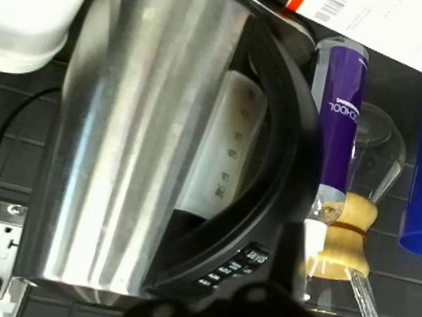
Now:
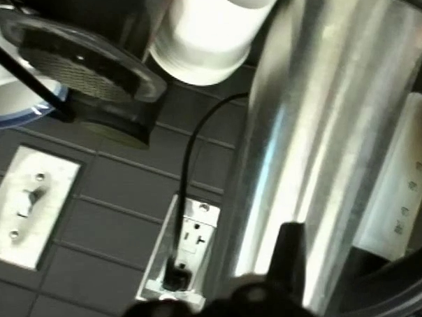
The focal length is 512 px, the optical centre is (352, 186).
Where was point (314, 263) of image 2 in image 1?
[139, 227]
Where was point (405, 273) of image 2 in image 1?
[226, 220]
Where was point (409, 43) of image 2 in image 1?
[226, 28]
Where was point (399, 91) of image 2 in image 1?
[218, 69]
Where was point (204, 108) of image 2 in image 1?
[12, 104]
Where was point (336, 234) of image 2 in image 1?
[160, 198]
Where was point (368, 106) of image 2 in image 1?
[190, 82]
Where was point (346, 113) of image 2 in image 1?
[167, 86]
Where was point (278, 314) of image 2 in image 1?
on the gripper
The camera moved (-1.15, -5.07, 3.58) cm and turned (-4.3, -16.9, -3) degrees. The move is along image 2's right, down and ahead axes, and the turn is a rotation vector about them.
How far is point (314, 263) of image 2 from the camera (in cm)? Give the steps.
Match in image 1: (139, 227)
Lens distortion: small
Corrected for the turn = (139, 227) rotated by (4.3, 16.9, 3) degrees = (301, 180)
Disparity in y = 180 - 263 = -83 px
Pixels from centre = 180 - 186 = -6 px
Depth = (focal length * move down - pixels from centre * move ahead) / disparity = (512 * (-5.07) - (-6) * 3.58) / (-83) = (-2595.84 - (-21.48)) / (-83) = -2574.36 / (-83) = 31.0 cm
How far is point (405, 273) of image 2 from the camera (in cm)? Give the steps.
Match in image 1: (226, 220)
Lens distortion: small
Corrected for the turn = (226, 220) rotated by (4.3, 16.9, 3) degrees = (379, 178)
Disparity in y = 178 - 273 = -95 px
Pixels from centre = 178 - 186 = -8 px
Depth = (focal length * move down - pixels from centre * move ahead) / disparity = (512 * (-5.07) - (-8) * 3.58) / (-95) = (-2595.84 - (-28.64)) / (-95) = -2567.2 / (-95) = 27.0 cm
